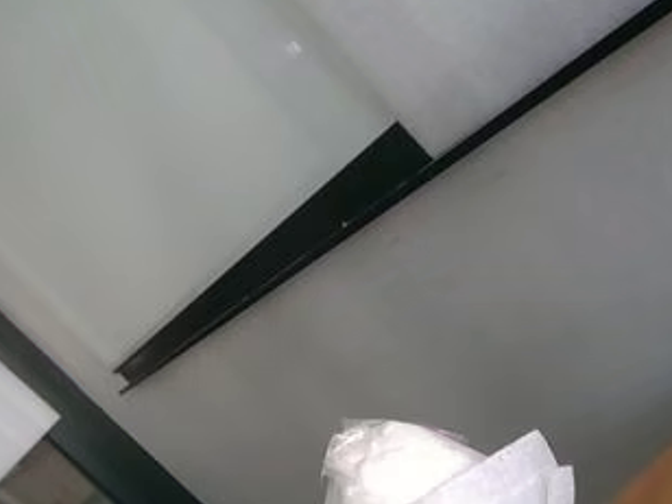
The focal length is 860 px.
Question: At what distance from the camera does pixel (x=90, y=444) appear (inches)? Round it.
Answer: 85 in.

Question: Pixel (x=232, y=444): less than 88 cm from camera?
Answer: No.

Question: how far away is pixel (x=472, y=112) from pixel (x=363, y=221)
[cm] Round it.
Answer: 23 cm.

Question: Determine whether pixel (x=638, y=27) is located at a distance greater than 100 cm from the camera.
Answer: No.

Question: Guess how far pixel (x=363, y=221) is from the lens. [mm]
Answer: 887 mm.

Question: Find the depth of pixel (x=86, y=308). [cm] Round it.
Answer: 171 cm.

